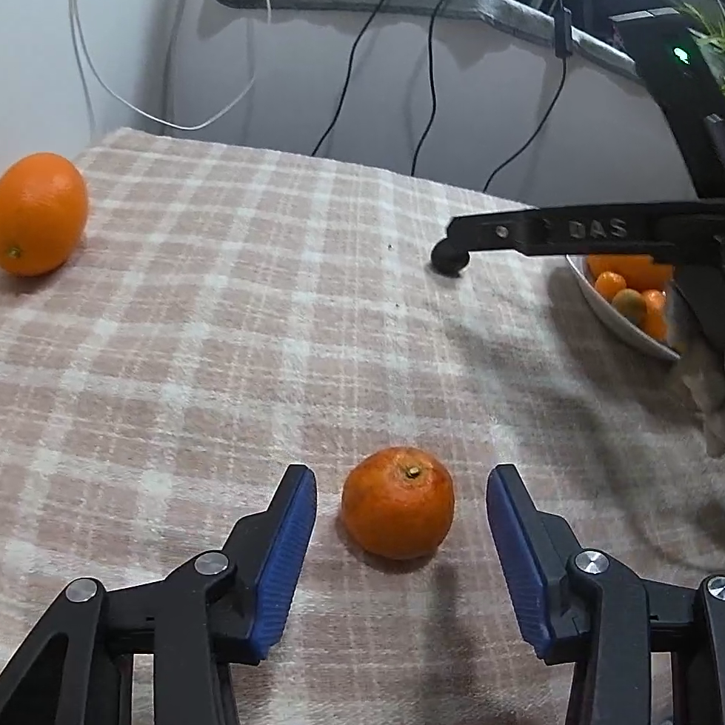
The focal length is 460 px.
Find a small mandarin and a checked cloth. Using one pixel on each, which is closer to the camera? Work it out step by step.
Small mandarin: at (398, 500), depth ≈ 13.6 cm
Checked cloth: at (234, 324), depth ≈ 20.7 cm
Comparison: 13.6 < 20.7
Answer: small mandarin
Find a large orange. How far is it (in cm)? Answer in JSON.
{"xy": [35, 213], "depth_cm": 16.4}
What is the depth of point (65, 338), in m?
0.170
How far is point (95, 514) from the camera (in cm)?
12.5
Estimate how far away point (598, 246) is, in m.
0.152
